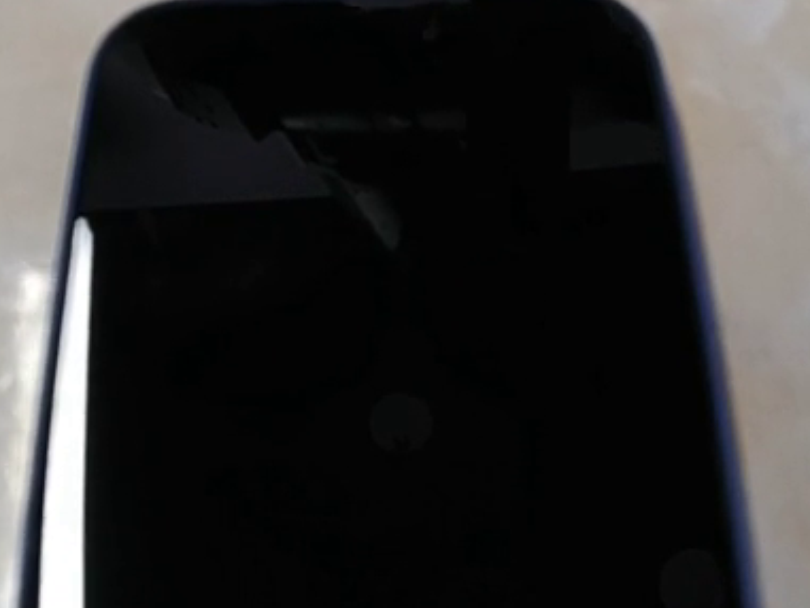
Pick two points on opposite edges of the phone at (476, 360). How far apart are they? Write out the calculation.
True span: about 7.5 cm
Edges: (49, 363), (719, 359)
Span in pixels = sqrt((719 - 49)^2 + (363 - 359)^2) = 670 px
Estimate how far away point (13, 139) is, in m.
0.138
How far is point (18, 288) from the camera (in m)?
0.126
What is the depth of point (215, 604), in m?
0.102
